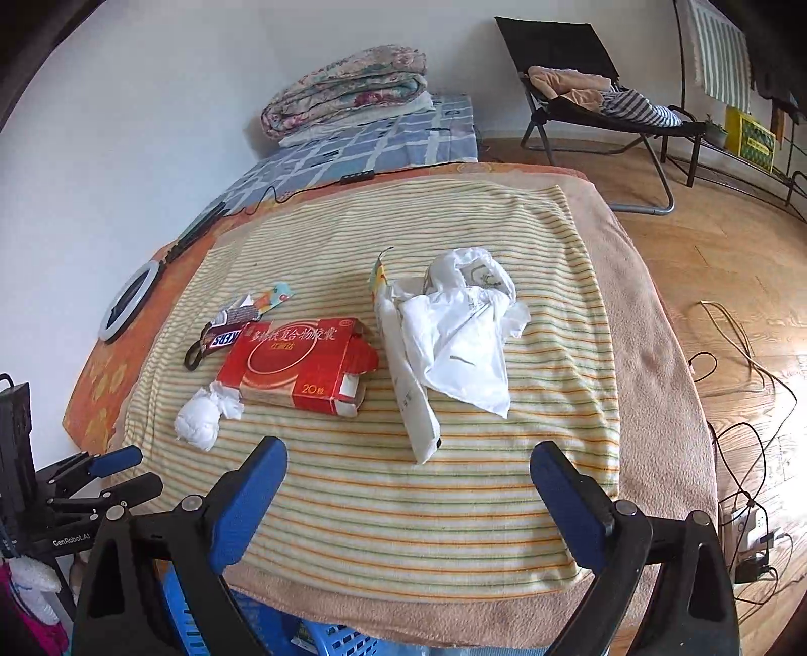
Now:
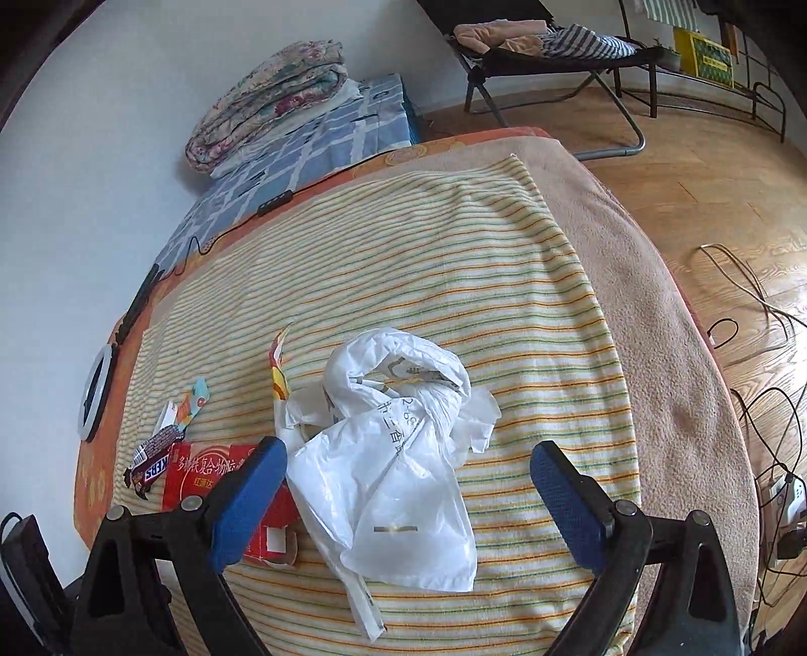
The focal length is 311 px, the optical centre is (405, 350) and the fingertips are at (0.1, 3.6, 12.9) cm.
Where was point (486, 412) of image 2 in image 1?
[521, 317]
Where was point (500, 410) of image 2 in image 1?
[529, 319]
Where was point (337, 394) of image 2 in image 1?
[438, 275]
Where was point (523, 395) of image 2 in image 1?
[543, 318]
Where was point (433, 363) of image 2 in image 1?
[499, 273]
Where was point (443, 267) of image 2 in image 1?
[499, 241]
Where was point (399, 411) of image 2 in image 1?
[476, 294]
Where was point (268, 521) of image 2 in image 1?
[348, 369]
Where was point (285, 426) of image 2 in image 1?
[389, 297]
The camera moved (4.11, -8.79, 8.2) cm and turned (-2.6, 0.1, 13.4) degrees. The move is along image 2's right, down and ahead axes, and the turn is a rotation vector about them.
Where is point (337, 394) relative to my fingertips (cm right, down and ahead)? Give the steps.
Match in image 1: (438, 275)
Lens distortion: small
Corrected for the turn = (438, 275) rotated by (2.6, -0.1, -13.4) degrees = (418, 254)
Shift in y = 254 - 394 = -140 px
Pixels from centre = 254 - 350 = -96 px
Depth = (focal length * move down - pixels from centre * move ahead) / shift = (311 * (-8.79) - (-96) * 8.2) / (-140) = (-2733.69 - (-787.2)) / (-140) = -1946.49 / (-140) = 13.9 cm
Right of the camera = (x - centre x) * depth / focal length = (337 - 405) * 13.9 / 311 = -3.0 cm
Down from the camera = (y - centre y) * depth / focal length = (394 - 350) * 13.9 / 311 = 2.0 cm
Offset = (right, down, depth) - fingertips = (-3.0, 2.0, 13.9) - (0.1, 3.6, 12.9) = (-3.1, -1.6, 1.0) cm
Between the fingers? maybe
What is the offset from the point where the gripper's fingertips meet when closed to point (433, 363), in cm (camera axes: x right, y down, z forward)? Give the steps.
Match in image 1: (499, 273)
Lens distortion: small
Corrected for the turn = (499, 273) rotated by (2.6, -0.1, -13.4) degrees = (477, 238)
Shift in y = 238 - 363 = -125 px
Pixels from centre = 238 - 350 = -112 px
Depth = (focal length * move down - pixels from centre * move ahead) / shift = (311 * (-8.79) - (-112) * 8.2) / (-125) = (-2733.69 - (-918.4)) / (-125) = -1815.29 / (-125) = 14.5 cm
Right of the camera = (x - centre x) * depth / focal length = (433 - 405) * 14.5 / 311 = 1.3 cm
Down from the camera = (y - centre y) * depth / focal length = (363 - 350) * 14.5 / 311 = 0.6 cm
Offset = (right, down, depth) - fingertips = (1.3, 0.6, 14.5) - (0.1, 3.6, 12.9) = (1.2, -3.0, 1.6) cm
Between the fingers? no
